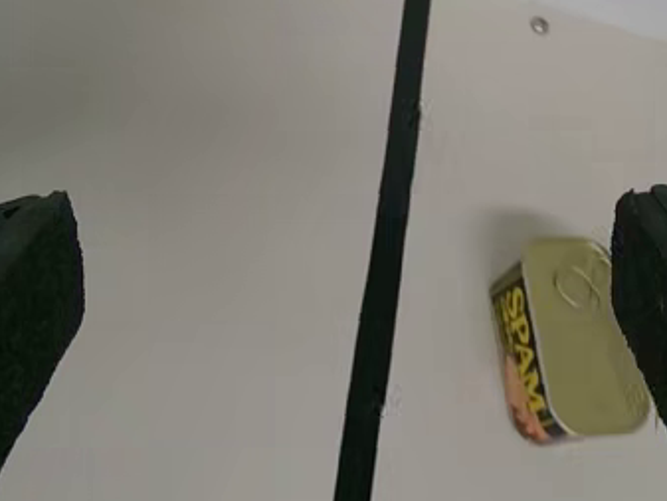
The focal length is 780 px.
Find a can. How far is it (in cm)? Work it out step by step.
Pixel: (571, 375)
Opposite edges: (554, 238), (583, 434)
Size in pixels = √((583 − 554)² + (434 − 238)²) = 198 px
Real size ≈ 9.8 cm
Distance = focal length × real size ÷ size in pixels = 780 × 9.8 ÷ 198 = 38.6 cm
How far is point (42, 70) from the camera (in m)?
0.418
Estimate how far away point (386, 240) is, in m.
0.432
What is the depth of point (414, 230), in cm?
44.0
